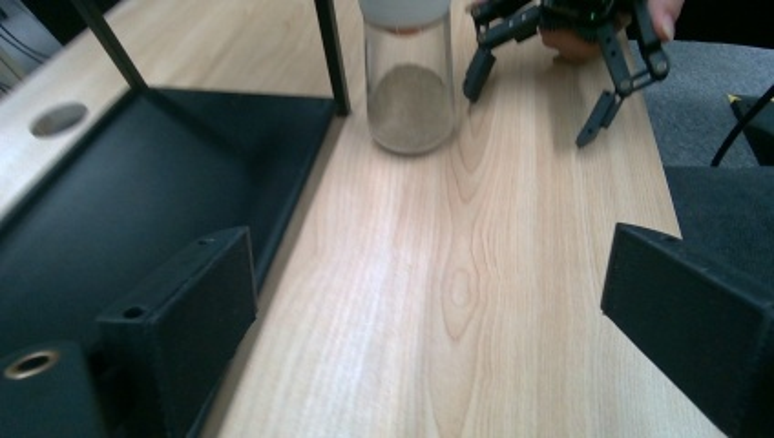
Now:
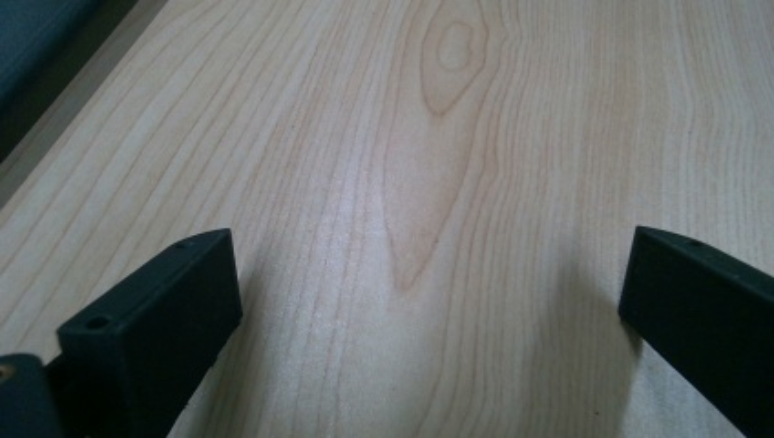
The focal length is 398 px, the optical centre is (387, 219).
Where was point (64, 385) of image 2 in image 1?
on the gripper
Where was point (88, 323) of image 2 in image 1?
on the gripper
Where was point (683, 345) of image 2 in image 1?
on the gripper
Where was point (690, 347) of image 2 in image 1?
on the gripper
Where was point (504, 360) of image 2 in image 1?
out of view
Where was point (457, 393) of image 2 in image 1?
out of view
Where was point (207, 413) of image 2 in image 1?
out of view
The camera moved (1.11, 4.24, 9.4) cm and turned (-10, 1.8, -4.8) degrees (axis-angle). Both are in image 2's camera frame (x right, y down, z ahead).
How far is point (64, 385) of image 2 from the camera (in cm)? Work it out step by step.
In image 1: it moves with the camera, so can't triangulate
Depth by eye ≈ 5.8 cm
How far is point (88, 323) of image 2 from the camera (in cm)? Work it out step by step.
In image 1: it moves with the camera, so can't triangulate
Depth by eye ≈ 5.9 cm
